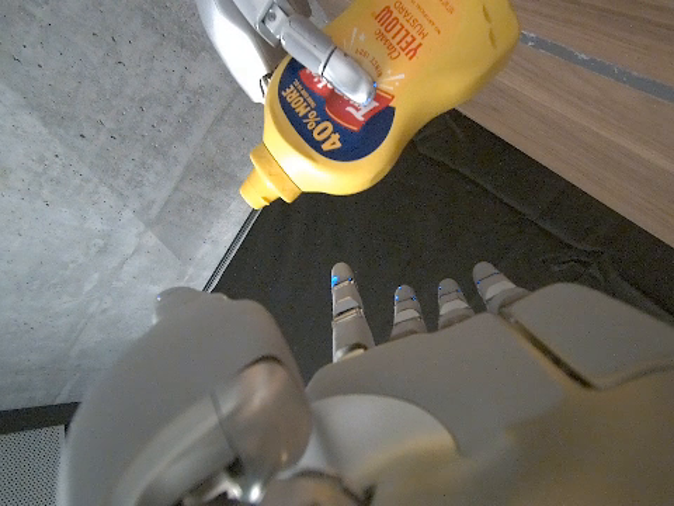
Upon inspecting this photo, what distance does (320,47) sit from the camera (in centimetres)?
18.0

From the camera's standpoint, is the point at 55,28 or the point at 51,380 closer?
the point at 55,28

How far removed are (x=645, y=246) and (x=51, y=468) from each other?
1646 mm

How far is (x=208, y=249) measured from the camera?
1.111 m

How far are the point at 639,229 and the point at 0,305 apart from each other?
141.9 centimetres

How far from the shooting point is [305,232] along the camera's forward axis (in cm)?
85.1

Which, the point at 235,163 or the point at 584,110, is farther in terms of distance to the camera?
the point at 235,163

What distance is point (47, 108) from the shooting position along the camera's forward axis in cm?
69.9

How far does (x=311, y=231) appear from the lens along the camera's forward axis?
2.756 ft

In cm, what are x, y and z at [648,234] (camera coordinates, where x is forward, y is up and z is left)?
(42.4, 2.5, -44.4)

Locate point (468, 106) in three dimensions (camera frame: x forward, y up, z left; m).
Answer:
(0.589, 0.256, -0.251)

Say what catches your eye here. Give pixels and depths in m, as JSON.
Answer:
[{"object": "bottle", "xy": [438, 59], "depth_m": 0.181}]

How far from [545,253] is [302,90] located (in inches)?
18.93

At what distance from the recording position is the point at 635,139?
31.2 cm

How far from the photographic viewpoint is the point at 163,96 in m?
0.792

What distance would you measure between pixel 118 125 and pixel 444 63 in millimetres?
854

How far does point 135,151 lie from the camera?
828 millimetres
